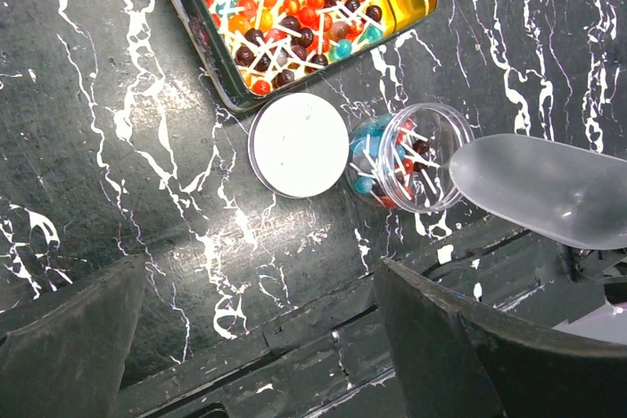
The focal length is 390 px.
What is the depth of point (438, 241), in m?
0.378
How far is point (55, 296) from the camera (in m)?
0.100
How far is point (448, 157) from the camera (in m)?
0.365
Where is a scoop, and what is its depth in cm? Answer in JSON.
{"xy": [554, 189], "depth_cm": 24.2}
